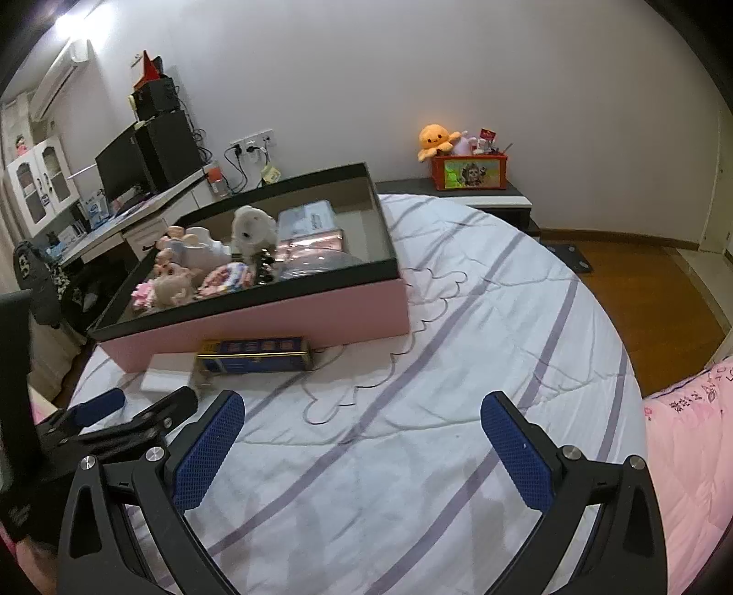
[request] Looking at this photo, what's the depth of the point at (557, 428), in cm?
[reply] 11.6
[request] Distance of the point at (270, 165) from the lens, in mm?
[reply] 1211
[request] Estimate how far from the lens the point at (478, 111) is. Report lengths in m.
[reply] 0.991
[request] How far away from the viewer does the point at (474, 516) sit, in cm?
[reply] 9.8
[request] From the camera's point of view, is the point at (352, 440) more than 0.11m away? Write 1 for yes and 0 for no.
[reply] 1
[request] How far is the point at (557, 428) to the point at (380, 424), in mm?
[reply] 99
